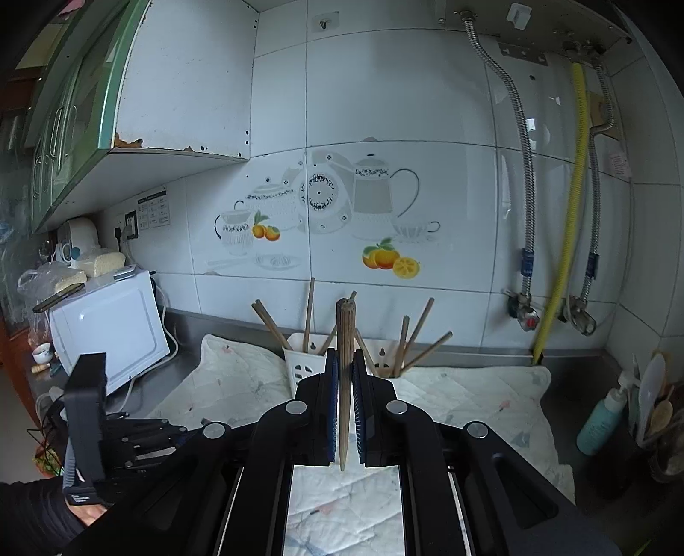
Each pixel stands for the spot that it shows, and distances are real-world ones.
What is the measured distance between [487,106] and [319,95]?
0.296 m

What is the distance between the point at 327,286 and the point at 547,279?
41.2 cm

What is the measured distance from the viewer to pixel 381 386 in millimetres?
96

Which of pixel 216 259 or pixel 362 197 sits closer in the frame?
pixel 362 197

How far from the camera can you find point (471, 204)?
0.372 meters

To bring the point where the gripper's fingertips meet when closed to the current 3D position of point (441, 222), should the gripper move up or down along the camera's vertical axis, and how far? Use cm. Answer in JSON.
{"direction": "up", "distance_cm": 14.9}

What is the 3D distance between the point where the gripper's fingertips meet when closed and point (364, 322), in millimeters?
369

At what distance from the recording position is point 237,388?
0.512 metres

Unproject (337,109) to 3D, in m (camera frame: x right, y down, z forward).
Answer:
(-0.007, -0.317, 0.381)

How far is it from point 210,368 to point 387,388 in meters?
0.604

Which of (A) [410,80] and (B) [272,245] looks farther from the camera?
(B) [272,245]

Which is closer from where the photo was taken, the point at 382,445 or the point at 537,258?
the point at 382,445

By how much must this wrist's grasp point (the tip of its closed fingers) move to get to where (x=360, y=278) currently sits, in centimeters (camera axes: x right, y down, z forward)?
(3.4, -5.9, 34.0)

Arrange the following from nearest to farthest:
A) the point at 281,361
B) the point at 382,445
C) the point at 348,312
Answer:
1. the point at 382,445
2. the point at 348,312
3. the point at 281,361

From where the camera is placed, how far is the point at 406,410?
0.079 m

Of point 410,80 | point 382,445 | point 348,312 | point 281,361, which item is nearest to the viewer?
point 382,445

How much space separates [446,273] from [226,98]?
50.6 centimetres

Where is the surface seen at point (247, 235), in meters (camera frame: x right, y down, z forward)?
(-0.191, -0.115, 0.509)

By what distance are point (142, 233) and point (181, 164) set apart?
1.320 feet

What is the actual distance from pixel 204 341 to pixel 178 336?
0.145m

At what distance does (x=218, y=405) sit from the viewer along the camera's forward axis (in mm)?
454

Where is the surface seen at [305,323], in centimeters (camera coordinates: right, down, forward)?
(-7.4, 6.6, 53.6)

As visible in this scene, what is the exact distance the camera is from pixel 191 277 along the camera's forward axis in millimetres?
599

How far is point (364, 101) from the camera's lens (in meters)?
0.364

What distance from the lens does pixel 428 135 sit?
35.7cm

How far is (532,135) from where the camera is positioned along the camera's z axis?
11.63 inches

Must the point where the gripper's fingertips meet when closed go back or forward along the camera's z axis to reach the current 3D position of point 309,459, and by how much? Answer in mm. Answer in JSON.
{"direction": "back", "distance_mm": 62}
